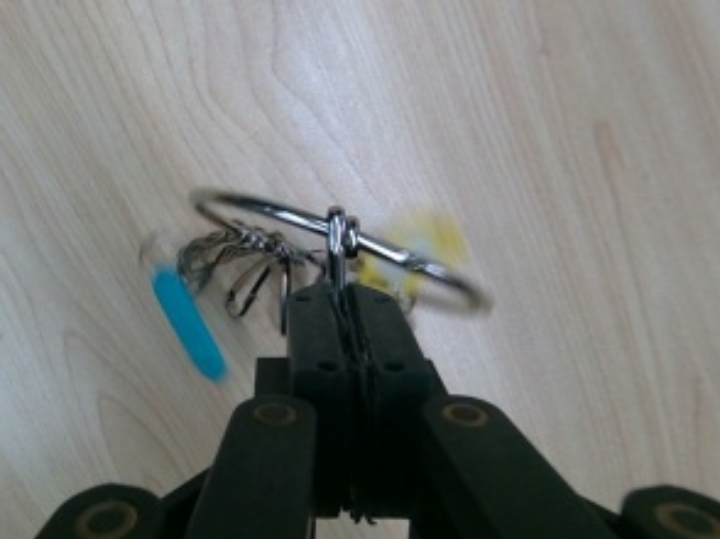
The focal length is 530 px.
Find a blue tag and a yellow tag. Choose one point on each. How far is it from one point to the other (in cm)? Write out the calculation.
Blue tag: at (189, 322), depth ≈ 20.8 cm
Yellow tag: at (422, 241), depth ≈ 21.0 cm
Gap in the image plane ≈ 9.7 cm
Depth gap = 21.0 − 20.8 = 0.2 cm
Straight-line distance = √(gap in the image plane² + depth gap²) = √(9.7² + 0.2²) = 9.7 cm
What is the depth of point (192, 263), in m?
0.205
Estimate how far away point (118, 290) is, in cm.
20.5
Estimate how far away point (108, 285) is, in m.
0.204
